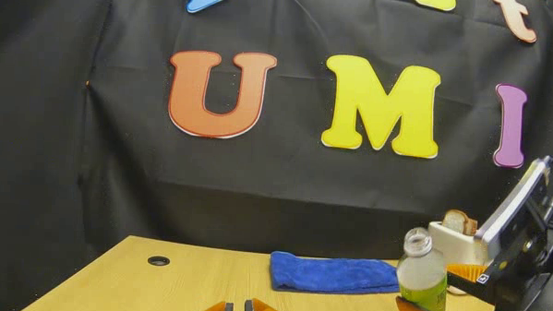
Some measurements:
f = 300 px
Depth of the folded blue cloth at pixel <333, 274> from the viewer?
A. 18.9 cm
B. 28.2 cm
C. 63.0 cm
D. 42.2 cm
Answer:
C.
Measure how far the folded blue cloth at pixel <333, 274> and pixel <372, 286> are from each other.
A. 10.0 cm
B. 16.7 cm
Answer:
A.
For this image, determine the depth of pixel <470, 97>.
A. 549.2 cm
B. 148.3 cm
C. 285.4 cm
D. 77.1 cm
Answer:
D.
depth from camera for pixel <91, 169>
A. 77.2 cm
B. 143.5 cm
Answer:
A.
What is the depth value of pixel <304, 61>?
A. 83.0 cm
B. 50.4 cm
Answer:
A.
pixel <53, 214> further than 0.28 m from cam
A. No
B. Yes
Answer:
B.
